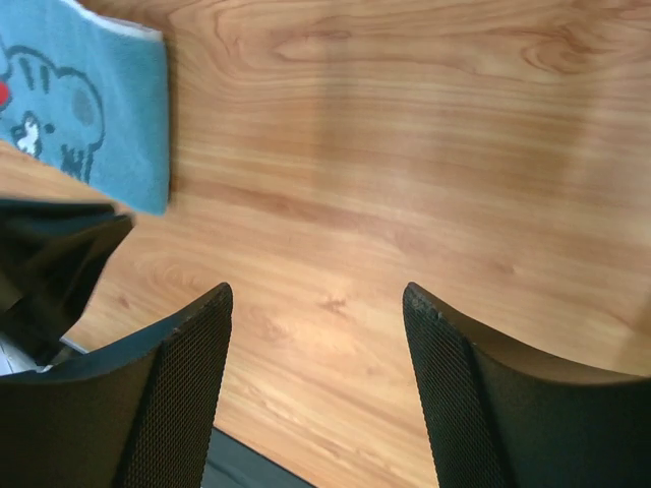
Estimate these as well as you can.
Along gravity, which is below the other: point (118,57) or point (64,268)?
It's point (118,57).
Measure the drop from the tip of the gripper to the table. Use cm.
The tips are 8.6 centimetres up.
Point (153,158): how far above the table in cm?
It's 1.5 centimetres up.
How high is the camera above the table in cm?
It's 19.4 centimetres up.
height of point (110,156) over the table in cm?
Its height is 1.9 centimetres.
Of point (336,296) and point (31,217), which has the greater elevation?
Point (31,217) is higher.
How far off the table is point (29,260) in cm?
Its height is 12.1 centimetres.
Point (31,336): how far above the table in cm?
Its height is 13.1 centimetres.
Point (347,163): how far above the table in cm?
Its height is 0.0 centimetres.
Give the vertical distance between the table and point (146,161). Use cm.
Its height is 1.7 centimetres.
